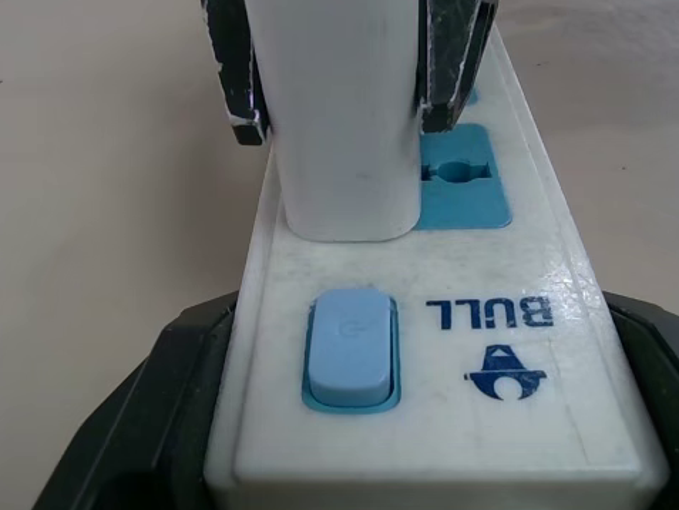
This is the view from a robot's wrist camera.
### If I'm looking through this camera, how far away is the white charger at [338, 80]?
0.071m

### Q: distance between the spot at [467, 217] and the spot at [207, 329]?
0.047m

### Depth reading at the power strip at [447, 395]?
0.072m

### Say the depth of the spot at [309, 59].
0.069m

